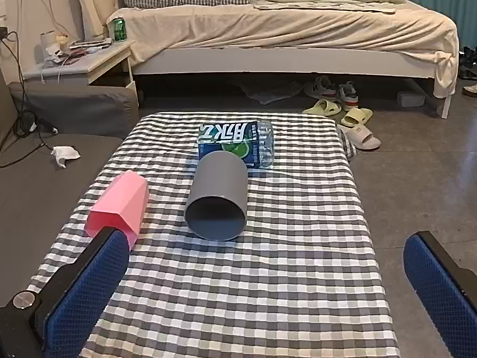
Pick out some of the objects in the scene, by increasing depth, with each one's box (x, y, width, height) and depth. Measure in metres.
- pink plastic cup: [84, 171, 64, 79]; 0.336 m
- gray cylinder: [185, 151, 63, 89]; 0.408 m
- plastic bottle: [198, 120, 77, 48]; 0.467 m
- white nightstand: [23, 40, 113, 50]; 1.414 m
- green can: [112, 18, 14, 24]; 1.471 m
- slipper: [342, 124, 39, 27]; 1.526 m
- slipper: [340, 107, 33, 21]; 1.712 m
- slipper: [303, 99, 38, 18]; 1.840 m

